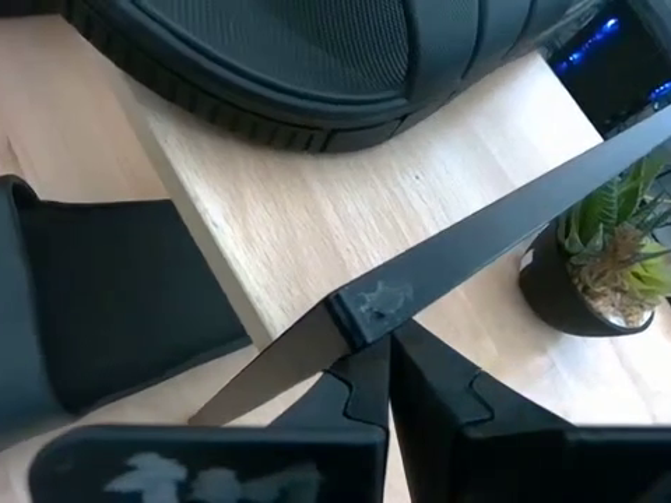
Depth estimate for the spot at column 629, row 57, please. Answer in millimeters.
I'd say 2047 millimeters.

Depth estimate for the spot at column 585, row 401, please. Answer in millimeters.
I'd say 351 millimeters.

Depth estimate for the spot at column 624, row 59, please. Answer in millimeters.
I'd say 2062 millimeters.

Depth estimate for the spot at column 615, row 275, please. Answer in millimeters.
I'd say 300 millimeters.

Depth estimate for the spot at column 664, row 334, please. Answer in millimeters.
I'd say 450 millimeters.

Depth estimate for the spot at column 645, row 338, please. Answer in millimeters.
I'd say 430 millimeters.

